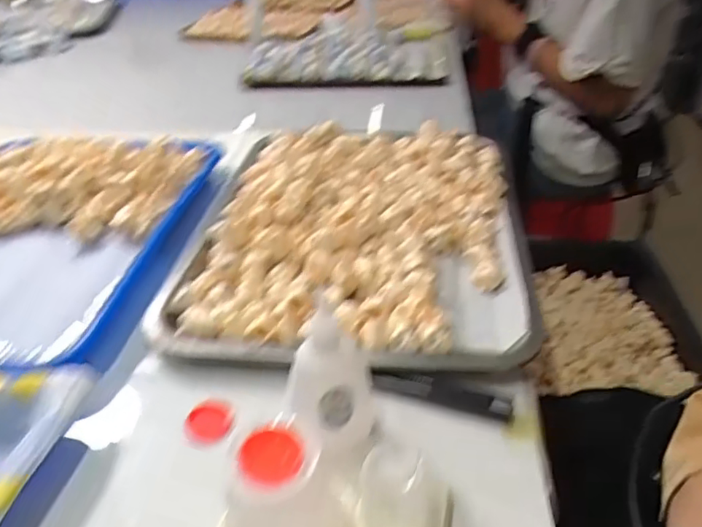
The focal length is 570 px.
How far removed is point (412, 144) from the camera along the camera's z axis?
566 mm

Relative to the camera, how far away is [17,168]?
1.708ft

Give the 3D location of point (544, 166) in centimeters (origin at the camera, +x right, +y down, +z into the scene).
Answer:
(35.1, -17.5, 101.6)

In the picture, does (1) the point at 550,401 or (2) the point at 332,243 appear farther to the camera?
(1) the point at 550,401

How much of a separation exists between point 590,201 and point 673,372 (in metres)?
0.52

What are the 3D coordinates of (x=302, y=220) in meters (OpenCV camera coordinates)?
(-0.041, -0.036, 0.475)

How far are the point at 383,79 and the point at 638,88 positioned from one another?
0.42 metres

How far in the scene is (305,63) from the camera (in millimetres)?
824

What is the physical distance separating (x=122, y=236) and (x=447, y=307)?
0.27 meters

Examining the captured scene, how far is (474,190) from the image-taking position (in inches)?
19.65

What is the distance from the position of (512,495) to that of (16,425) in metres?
0.27

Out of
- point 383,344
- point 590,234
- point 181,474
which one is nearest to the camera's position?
point 181,474

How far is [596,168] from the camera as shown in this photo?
1023 millimetres

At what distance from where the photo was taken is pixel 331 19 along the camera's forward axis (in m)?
1.03

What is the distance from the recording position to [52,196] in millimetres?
499

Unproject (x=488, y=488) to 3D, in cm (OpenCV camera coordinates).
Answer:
(7.1, 11.6, 28.9)

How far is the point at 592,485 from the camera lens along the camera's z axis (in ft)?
1.46

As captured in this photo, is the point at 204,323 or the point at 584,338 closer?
the point at 204,323

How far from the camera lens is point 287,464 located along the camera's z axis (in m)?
0.23

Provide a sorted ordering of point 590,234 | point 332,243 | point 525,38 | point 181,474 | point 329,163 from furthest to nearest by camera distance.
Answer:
point 590,234, point 525,38, point 329,163, point 332,243, point 181,474

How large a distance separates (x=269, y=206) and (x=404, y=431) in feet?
0.75

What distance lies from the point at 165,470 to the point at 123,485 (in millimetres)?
21
